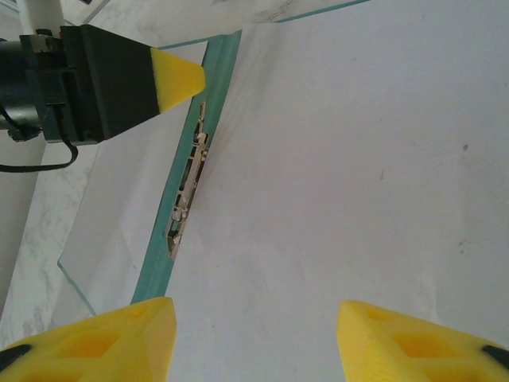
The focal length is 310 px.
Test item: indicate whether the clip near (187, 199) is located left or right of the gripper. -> Left
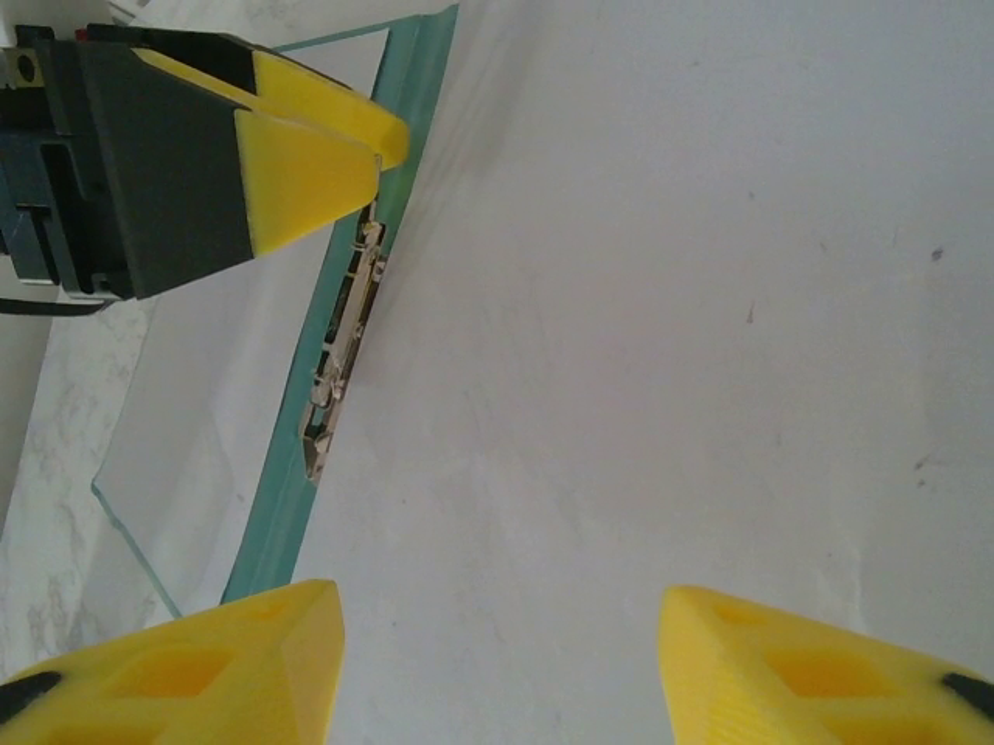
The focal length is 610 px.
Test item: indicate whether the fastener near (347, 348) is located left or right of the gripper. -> Left
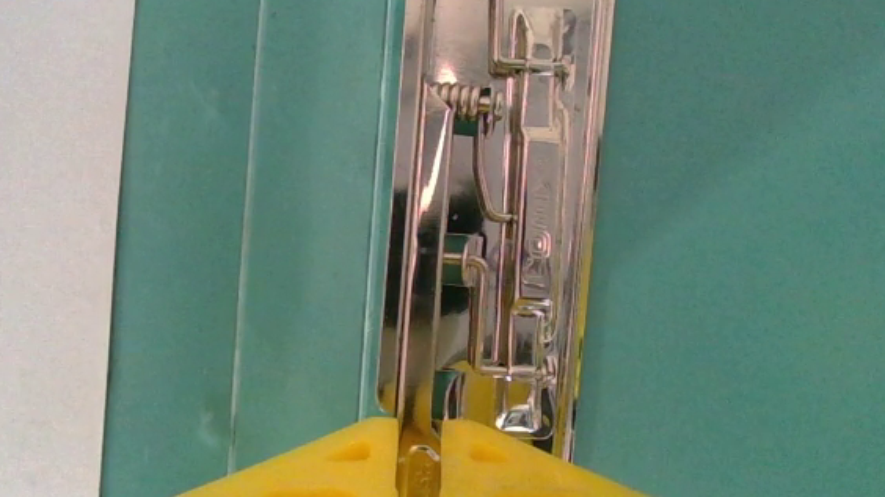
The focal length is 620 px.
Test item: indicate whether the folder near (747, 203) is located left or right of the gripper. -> Right
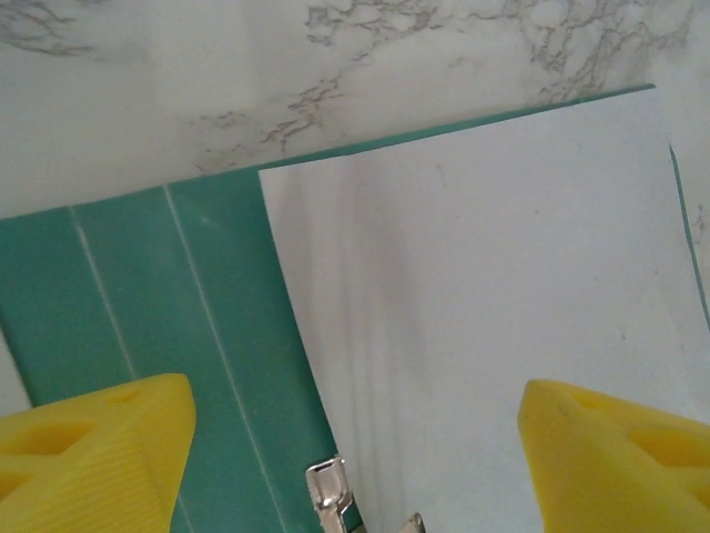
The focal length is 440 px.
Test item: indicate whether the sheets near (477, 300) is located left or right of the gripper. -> Right
